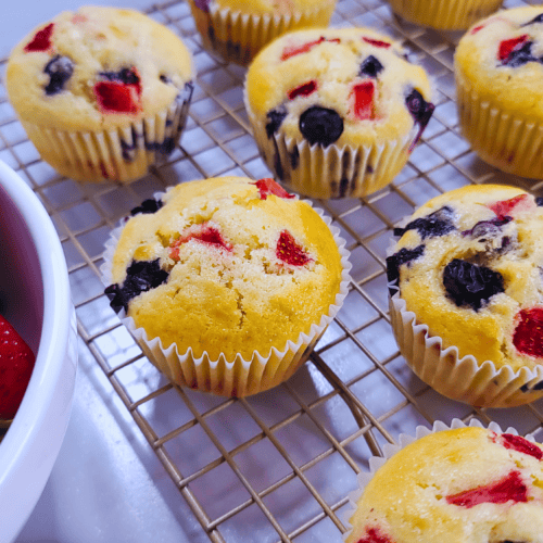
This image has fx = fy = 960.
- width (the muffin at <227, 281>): 6.9 cm
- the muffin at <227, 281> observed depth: 26.9 cm
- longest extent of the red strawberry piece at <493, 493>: 1.9 cm
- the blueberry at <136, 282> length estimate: 1.8 cm
